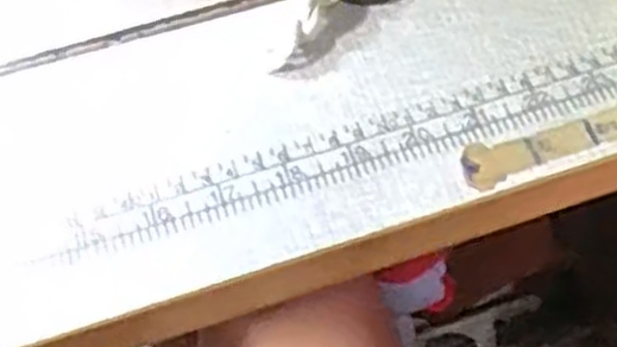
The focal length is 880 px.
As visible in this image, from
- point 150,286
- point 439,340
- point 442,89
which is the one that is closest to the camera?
point 150,286

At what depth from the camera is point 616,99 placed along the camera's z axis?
0.336 m

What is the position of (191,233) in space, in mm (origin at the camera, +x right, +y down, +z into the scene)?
(-42, 21, 320)

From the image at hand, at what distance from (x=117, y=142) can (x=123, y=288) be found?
2.31 inches

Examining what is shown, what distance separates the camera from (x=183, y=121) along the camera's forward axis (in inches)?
13.43

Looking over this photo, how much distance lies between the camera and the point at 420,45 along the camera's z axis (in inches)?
13.85

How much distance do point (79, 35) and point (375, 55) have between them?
122 mm

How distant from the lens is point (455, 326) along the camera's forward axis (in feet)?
3.296

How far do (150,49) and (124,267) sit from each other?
0.315 ft

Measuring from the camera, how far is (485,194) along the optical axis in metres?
0.319

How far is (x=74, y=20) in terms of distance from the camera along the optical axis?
0.365 meters

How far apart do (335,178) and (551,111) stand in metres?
0.088

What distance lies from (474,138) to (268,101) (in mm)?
81

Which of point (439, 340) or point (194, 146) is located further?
point (439, 340)

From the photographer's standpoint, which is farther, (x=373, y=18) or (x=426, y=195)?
(x=373, y=18)

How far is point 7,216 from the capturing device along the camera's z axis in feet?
1.076

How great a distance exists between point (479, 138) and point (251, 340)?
0.662 feet

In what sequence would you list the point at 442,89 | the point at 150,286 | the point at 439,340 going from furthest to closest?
the point at 439,340
the point at 442,89
the point at 150,286

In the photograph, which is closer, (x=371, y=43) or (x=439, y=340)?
(x=371, y=43)

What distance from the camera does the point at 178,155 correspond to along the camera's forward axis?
1.093ft

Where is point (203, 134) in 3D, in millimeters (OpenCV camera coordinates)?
(-40, -15, 337)

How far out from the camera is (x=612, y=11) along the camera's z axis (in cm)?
35.6

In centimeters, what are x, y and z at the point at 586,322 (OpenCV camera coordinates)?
(30.9, 16.6, 97.0)
